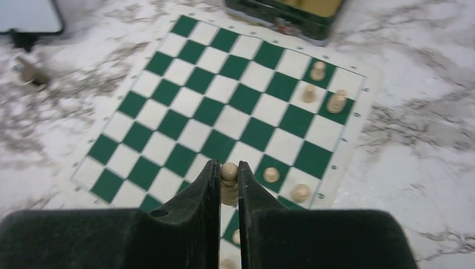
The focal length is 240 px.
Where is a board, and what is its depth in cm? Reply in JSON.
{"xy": [224, 95], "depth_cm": 33.3}
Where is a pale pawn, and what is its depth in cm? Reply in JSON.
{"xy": [228, 174], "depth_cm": 14.4}
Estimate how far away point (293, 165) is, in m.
0.29
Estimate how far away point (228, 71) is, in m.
0.34
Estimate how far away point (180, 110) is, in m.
0.34
